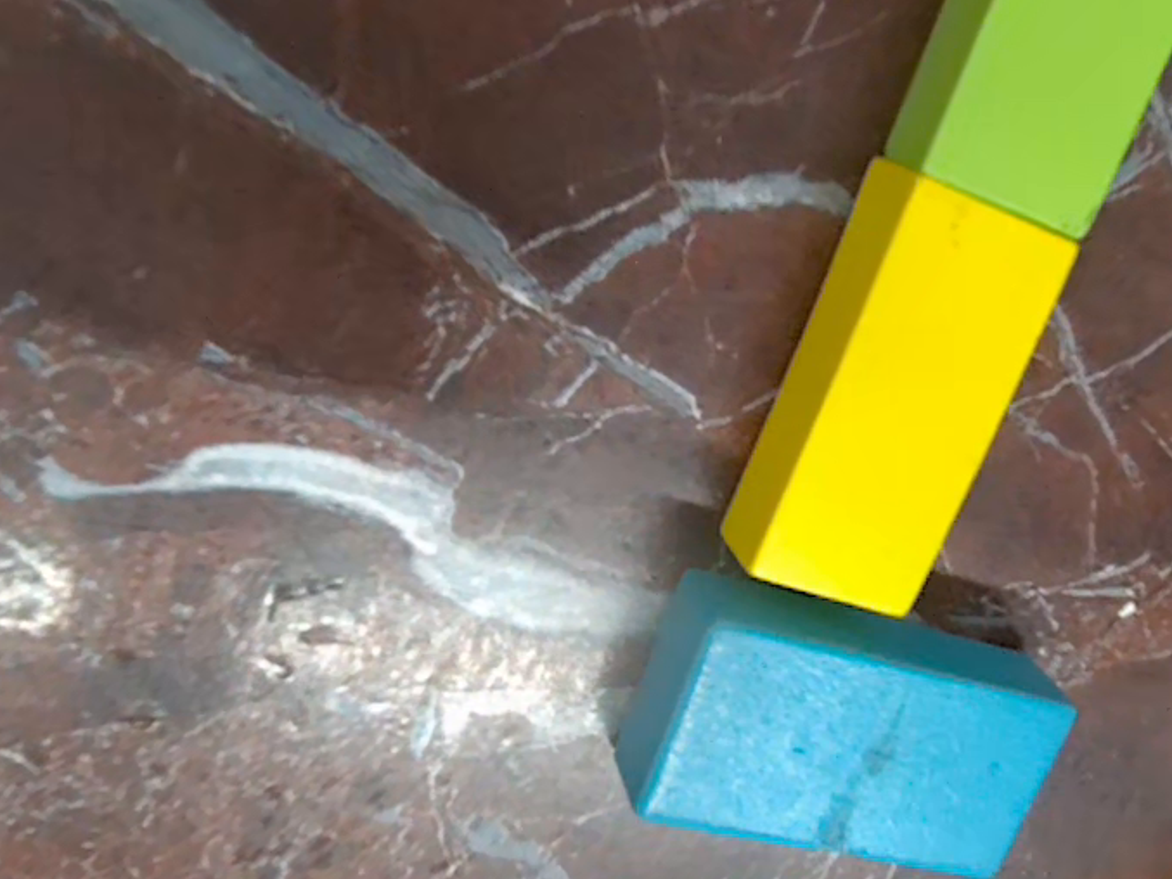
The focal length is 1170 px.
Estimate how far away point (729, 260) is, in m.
0.145
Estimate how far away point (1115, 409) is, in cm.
16.8
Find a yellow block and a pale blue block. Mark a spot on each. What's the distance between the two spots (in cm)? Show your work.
Yellow block: at (937, 300), depth ≈ 14.0 cm
Pale blue block: at (821, 725), depth ≈ 15.7 cm
Gap across the image ≈ 5.3 cm
Depth gap = 15.7 - 14.0 = 1.7 cm
Straight-line distance = √(gap across the image² + depth gap²) = √(5.3² + 1.7²) = 5.6 cm
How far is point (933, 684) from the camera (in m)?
0.159
